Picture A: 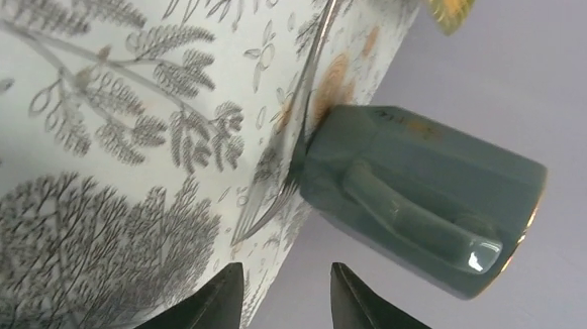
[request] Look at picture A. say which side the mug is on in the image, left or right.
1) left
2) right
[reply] 2
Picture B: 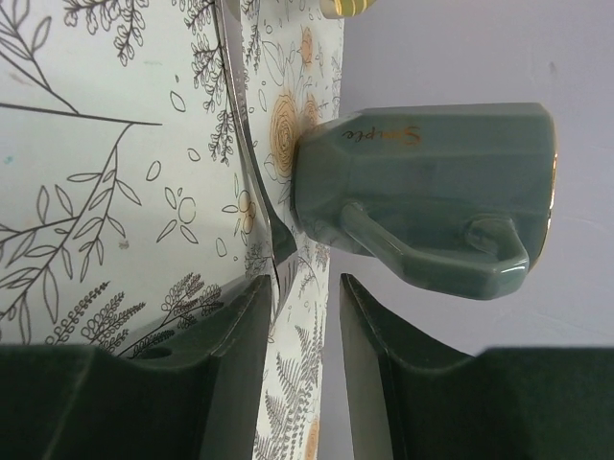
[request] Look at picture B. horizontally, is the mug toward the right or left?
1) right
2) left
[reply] 1
